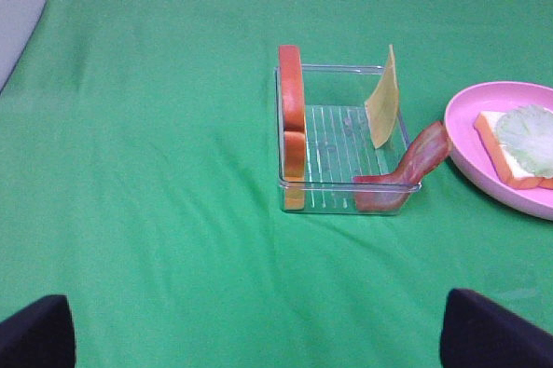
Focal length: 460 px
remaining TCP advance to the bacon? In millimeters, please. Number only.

303

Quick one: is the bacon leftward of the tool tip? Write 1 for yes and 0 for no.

0

